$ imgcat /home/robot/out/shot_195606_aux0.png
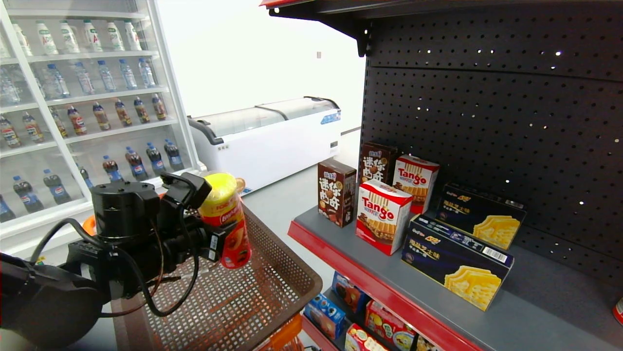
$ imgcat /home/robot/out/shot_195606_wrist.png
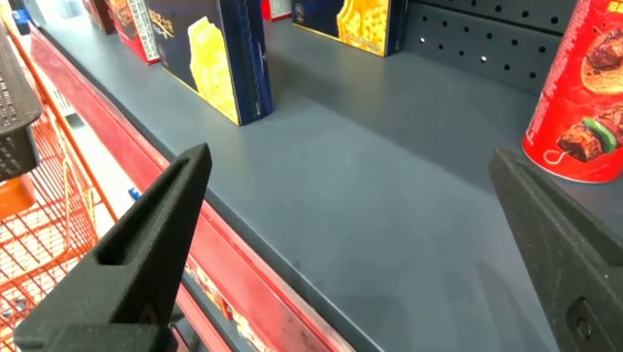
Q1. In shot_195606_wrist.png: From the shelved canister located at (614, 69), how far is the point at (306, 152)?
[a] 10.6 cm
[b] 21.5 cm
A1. [b] 21.5 cm

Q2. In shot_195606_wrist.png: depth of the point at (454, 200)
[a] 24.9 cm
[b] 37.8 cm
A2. [a] 24.9 cm

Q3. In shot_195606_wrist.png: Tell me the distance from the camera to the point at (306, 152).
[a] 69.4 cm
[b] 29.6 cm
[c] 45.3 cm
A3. [b] 29.6 cm

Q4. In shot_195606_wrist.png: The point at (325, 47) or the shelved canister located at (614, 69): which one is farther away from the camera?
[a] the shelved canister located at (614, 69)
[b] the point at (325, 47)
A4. [b] the point at (325, 47)

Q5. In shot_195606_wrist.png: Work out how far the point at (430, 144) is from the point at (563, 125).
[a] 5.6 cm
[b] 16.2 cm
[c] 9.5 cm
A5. [c] 9.5 cm

